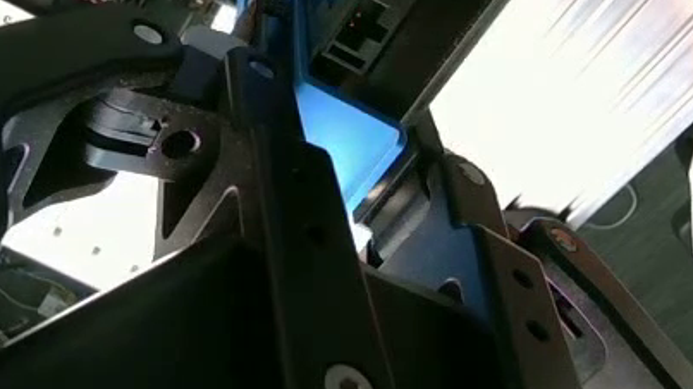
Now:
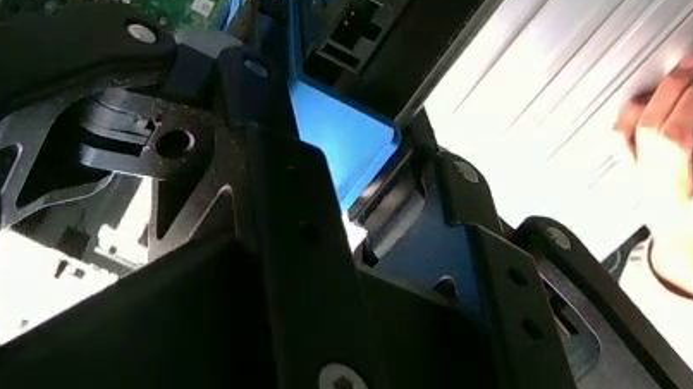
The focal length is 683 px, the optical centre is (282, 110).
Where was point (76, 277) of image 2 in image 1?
hidden
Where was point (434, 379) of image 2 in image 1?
on the gripper
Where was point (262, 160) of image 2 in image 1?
on the gripper
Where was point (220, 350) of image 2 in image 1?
on the gripper
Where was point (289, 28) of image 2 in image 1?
moved
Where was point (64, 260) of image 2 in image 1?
hidden
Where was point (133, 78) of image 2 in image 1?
on the gripper
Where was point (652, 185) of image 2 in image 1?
out of view
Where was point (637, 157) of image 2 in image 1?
out of view
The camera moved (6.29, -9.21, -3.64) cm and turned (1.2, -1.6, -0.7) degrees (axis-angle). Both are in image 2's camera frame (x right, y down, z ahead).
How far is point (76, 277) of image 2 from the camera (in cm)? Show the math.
Same point in image 1: hidden, so can't triangulate
Depth ≈ 37.8 cm
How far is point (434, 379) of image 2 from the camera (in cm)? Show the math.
Same point in image 1: it moves with the camera, so can't triangulate
Depth ≈ 8.0 cm
